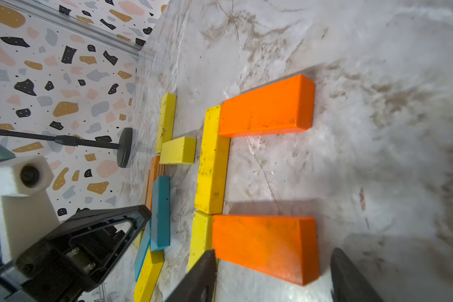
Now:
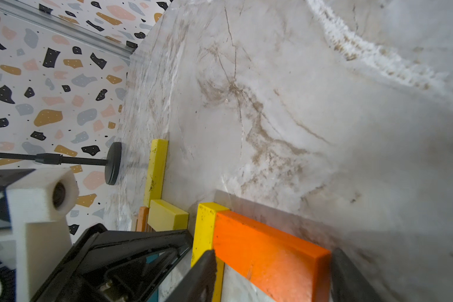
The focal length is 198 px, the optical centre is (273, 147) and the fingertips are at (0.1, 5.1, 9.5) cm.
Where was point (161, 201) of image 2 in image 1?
[171, 141]
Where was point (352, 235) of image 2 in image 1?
[323, 60]
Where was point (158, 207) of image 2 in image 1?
[169, 145]
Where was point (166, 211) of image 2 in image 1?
[175, 145]
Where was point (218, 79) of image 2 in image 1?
[219, 20]
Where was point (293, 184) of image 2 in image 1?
[279, 56]
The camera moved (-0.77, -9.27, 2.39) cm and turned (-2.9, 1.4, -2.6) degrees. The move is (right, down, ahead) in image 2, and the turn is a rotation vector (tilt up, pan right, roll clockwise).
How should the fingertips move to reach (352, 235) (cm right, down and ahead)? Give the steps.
In image 1: (323, 60)
Lens distortion: small
Corrected for the turn = (323, 60) rotated by (2.9, -1.4, 2.6) degrees = (323, 51)
Parallax in y = 51 - 235 = -184 px
Pixels from centre = 51 - 147 = -96 px
Depth = (focal length × move down - pixels from centre × move ahead) / parallax = (198 × (-9.27) - (-96) × 2.39) / (-184) = (-1835.46 - (-229.44)) / (-184) = -1606.02 / (-184) = 8.7 cm
Right of the camera ≈ 3.5 cm
Down from the camera ≈ 3.6 cm
From the fingertips = (right, down, depth) - fingertips = (3.5, 3.6, 8.7) - (0.1, 5.1, 9.5) = (3.4, -1.5, -0.8) cm
Would closing now pinch that exact spot? maybe
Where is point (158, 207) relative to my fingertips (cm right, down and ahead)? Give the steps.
In image 1: (169, 145)
Lens distortion: small
Corrected for the turn = (169, 145) rotated by (2.9, -1.4, 2.6) degrees = (163, 130)
Parallax in y = 130 - 207 = -77 px
Pixels from centre = 130 - 147 = -17 px
Depth = (focal length × move down - pixels from centre × move ahead) / parallax = (198 × (-9.27) - (-17) × 2.39) / (-77) = (-1835.46 - (-40.63)) / (-77) = -1794.83 / (-77) = 23.3 cm
Right of the camera ≈ -13.5 cm
Down from the camera ≈ 6.6 cm
From the fingertips = (right, down, depth) - fingertips = (-13.5, 6.6, 23.3) - (0.1, 5.1, 9.5) = (-13.6, 1.5, 13.8) cm
Would closing now pinch that exact spot? no
